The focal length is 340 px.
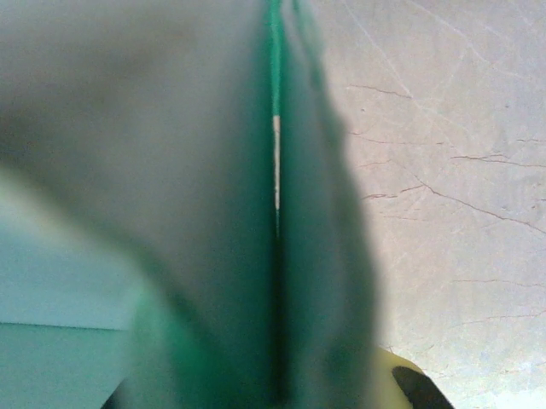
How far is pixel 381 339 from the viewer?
0.167 meters

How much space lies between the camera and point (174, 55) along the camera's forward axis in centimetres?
10.7

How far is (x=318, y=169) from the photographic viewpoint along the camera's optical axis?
12.7 cm

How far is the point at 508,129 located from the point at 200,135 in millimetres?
121

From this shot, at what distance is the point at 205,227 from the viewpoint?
5.15 inches

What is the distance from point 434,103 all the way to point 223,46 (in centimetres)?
8.0

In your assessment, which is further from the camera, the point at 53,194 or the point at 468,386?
the point at 468,386

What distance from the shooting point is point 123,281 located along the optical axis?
136mm

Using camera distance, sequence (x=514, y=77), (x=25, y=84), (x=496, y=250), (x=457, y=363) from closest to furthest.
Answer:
(x=25, y=84) < (x=514, y=77) < (x=496, y=250) < (x=457, y=363)

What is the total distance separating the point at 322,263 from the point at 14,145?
120 mm

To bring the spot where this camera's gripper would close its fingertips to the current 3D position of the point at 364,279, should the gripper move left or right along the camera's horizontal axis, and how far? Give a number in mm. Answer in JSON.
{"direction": "right", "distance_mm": 42}

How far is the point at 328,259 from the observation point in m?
0.139

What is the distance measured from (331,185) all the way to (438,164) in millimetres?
45

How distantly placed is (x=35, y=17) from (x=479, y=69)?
149mm

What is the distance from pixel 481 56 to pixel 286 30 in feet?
0.238

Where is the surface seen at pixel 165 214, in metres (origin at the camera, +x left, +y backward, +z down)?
(0.039, -0.128, 0.003)

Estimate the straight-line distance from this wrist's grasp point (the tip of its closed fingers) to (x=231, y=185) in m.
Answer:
0.056

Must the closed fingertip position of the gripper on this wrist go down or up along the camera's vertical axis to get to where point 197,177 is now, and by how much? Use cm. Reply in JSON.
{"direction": "up", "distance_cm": 4.5}

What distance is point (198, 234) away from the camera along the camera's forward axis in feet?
0.433

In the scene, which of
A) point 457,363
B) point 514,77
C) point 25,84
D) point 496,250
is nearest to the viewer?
point 25,84

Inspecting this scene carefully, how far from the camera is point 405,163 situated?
0.132 m

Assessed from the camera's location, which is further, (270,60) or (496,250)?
(496,250)

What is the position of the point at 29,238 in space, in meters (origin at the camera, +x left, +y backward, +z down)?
(0.090, -0.124, 0.012)

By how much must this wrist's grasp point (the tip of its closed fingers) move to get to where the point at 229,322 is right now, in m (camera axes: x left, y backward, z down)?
(0.019, -0.050, 0.015)

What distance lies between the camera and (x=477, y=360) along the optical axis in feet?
0.598

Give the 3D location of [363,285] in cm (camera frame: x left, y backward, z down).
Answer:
(-4.3, -15.2, 3.6)
